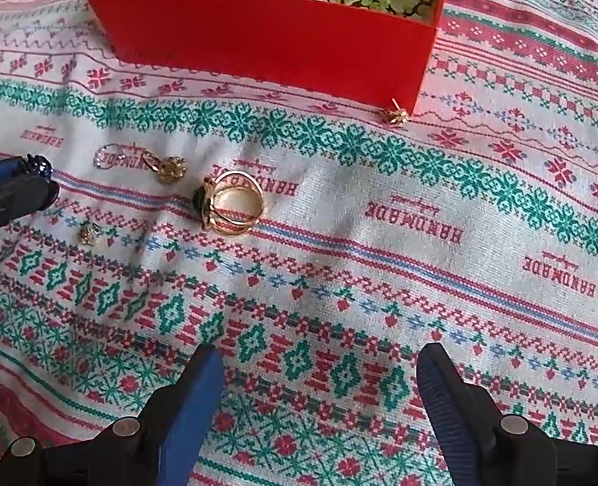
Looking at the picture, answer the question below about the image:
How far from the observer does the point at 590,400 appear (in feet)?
0.402

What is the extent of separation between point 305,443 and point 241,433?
2.2 cm

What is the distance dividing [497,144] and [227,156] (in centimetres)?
12.6

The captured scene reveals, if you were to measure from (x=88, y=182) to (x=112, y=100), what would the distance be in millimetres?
51

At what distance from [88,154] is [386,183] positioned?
15.6 centimetres

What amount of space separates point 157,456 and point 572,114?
0.788 ft

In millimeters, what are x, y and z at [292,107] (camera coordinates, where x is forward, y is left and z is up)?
(165, 3, 62)

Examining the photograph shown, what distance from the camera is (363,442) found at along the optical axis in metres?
0.114

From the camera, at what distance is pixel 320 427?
0.387 ft

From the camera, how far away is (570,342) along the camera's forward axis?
132 mm

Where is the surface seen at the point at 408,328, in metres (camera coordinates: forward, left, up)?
(0.139, -0.042, -0.033)

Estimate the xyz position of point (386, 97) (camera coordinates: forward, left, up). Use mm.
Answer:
(169, -41, 70)

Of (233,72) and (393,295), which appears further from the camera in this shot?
(233,72)

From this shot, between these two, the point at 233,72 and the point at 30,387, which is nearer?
the point at 30,387

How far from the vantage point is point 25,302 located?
148 millimetres

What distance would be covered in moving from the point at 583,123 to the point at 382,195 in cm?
13.4

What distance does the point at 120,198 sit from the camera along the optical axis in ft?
0.561

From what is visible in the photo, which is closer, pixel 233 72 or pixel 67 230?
pixel 67 230

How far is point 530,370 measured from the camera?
131mm

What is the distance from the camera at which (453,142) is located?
16.0 centimetres

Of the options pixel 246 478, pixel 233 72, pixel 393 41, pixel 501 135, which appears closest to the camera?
pixel 246 478

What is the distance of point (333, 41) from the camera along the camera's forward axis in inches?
5.81

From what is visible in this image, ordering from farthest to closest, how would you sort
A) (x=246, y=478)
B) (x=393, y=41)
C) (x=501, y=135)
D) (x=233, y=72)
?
(x=233, y=72) > (x=501, y=135) > (x=393, y=41) > (x=246, y=478)
